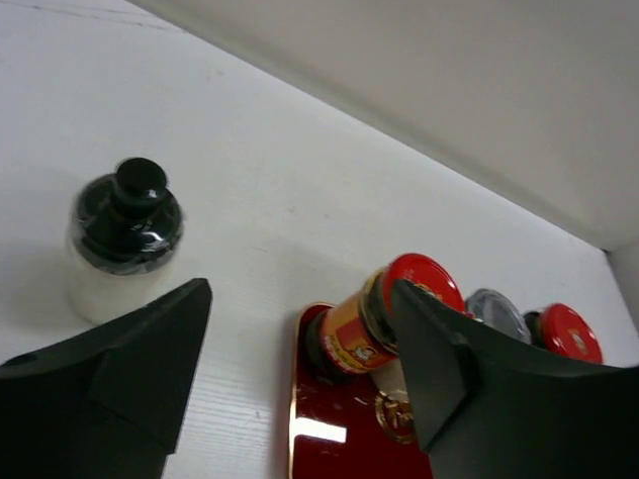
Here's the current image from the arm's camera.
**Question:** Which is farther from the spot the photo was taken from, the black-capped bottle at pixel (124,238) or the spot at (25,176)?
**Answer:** The spot at (25,176)

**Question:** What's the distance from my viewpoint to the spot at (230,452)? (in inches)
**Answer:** ~11.0 in

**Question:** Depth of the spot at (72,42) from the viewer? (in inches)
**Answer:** ~15.5 in

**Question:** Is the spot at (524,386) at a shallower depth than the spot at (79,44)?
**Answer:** Yes

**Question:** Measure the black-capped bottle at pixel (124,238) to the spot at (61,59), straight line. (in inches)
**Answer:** ~11.4 in

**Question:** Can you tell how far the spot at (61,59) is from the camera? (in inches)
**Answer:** ~14.8 in

